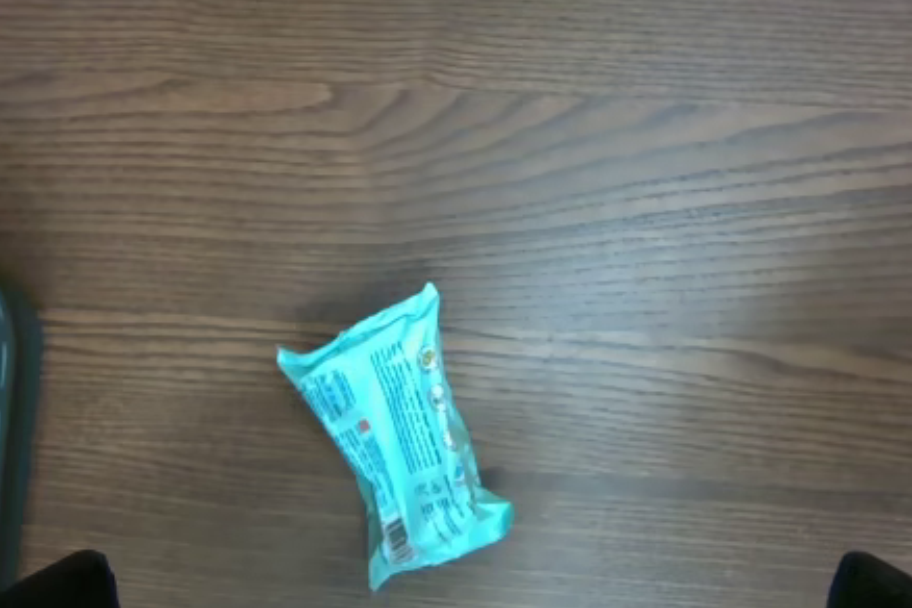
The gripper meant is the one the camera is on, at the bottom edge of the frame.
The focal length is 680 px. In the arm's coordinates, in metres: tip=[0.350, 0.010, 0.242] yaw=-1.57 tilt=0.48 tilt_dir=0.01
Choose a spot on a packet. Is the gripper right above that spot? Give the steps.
Packet: pixel (396, 434)
Going straight down, the gripper lands at: (460, 434)
Offset right in the picture ≈ -0.029 m
Offset up in the picture ≈ 0.000 m
Picture right, in the arm's axes = (cos(yaw), sin(yaw)) = (cos(-1.57), sin(-1.57)) = (0.001, -1.000)
Picture up, in the arm's axes = (-sin(yaw), cos(yaw)) = (1.000, 0.001)
Move = offset right × picture right + offset up × picture up = -0.029 × (0.001, -1.000) + 0.000 × (1.000, 0.001) = (0.000, 0.029) m
New position = tip + move = (0.350, 0.010) + (0.000, 0.029) = (0.350, 0.039) m
Distance to move = √(0.000² + 0.029²) = 0.029 m
Lined up (within 0.02 m)? 0.029 ≥ 0.02, so no
